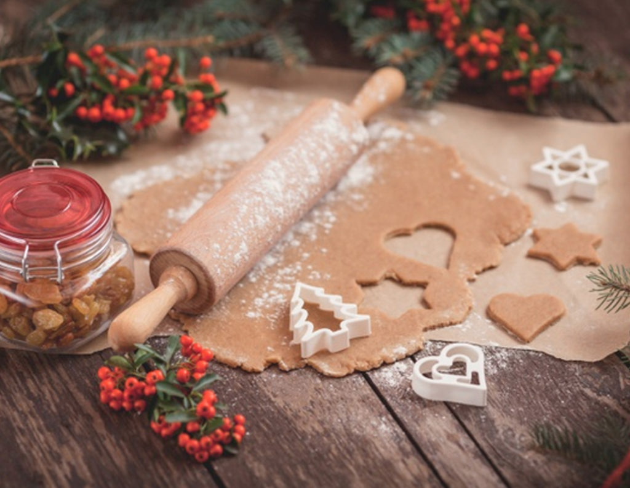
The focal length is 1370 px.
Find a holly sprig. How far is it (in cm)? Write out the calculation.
Position in the image: (173, 396)
Edge pixels: (111, 356), (240, 443)
Size in pixels = sqrt((240 - 111)**2 + (443 - 356)**2) = 156 px
Physical size ~ 10.2 cm
Depth = focal length * physical size / size in pixels = 1370 * 10.2 / 156 = 89.6 cm
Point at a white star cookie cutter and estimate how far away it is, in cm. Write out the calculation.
Position in the image: (569, 173)
Edge pixels: (529, 173), (608, 173)
Size in pixels = 608 - 529 = 79 px
Physical size ~ 6.4 cm
Depth = focal length * physical size / size in pixels = 1370 * 6.4 / 79 = 111.0 cm
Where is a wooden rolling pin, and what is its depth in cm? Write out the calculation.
Position in the image: (255, 208)
Edge pixels: (113, 348), (400, 72)
Size in pixels = sqrt((400 - 113)**2 + (348 - 72)**2) = 398 px
Physical size ~ 29.2 cm
Depth = focal length * physical size / size in pixels = 1370 * 29.2 / 398 = 100.5 cm
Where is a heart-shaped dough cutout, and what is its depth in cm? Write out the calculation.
Position in the image: (525, 313)
Edge pixels: (488, 312), (563, 314)
Size in pixels = sqrt((563 - 488)**2 + (314 - 312)**2) = 75 px
Physical size ~ 5.5 cm
Depth = focal length * physical size / size in pixels = 1370 * 5.5 / 75 = 100.5 cm
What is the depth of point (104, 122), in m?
1.121
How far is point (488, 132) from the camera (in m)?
1.178
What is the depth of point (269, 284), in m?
1.006
